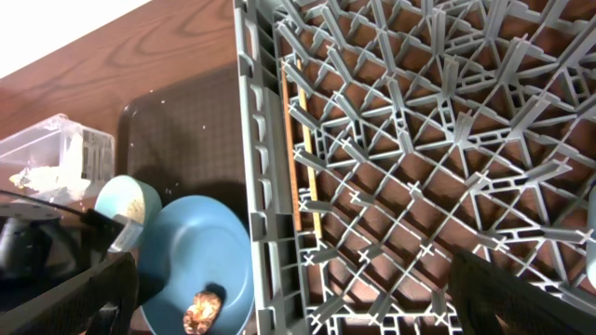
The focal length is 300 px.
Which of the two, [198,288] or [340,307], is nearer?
[340,307]

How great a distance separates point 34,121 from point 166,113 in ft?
1.45

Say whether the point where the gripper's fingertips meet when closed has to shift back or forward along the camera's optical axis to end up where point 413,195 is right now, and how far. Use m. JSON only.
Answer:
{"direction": "forward", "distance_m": 0.221}

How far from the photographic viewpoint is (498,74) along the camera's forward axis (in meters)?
0.31

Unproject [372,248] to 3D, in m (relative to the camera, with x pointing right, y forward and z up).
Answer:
(0.083, 0.324, -0.089)

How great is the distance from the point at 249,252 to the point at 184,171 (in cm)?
17.7

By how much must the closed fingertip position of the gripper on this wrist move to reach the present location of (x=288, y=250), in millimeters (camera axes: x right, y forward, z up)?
(-8, 269, -68)

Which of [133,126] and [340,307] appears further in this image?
[133,126]

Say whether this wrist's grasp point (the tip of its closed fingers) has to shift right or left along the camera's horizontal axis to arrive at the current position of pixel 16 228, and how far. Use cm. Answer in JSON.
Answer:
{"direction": "left", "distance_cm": 26.8}

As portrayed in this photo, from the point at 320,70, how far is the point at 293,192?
16.5cm

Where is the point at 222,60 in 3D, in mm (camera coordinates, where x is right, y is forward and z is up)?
(-122, 501, 176)

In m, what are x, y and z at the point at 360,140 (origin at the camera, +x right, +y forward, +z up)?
(0.080, 0.369, 0.031)

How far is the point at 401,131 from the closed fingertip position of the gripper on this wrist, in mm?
229

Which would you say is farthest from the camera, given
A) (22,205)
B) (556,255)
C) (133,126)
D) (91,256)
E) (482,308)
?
(133,126)

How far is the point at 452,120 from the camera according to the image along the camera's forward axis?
0.33m

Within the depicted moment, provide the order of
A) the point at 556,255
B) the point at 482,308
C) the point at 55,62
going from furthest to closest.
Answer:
the point at 55,62 > the point at 556,255 > the point at 482,308

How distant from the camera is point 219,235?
17.31 inches

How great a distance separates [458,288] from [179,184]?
0.47m

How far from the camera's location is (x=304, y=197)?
1.255ft

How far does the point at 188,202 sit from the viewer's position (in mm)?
426

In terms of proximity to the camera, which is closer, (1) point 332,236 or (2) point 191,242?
(1) point 332,236

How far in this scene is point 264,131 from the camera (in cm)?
36.5

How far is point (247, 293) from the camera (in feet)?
1.32

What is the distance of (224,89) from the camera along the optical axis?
0.49m

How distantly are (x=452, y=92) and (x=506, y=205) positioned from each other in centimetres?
12.8

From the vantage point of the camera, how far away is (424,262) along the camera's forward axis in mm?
322

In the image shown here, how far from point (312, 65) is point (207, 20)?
24.7cm
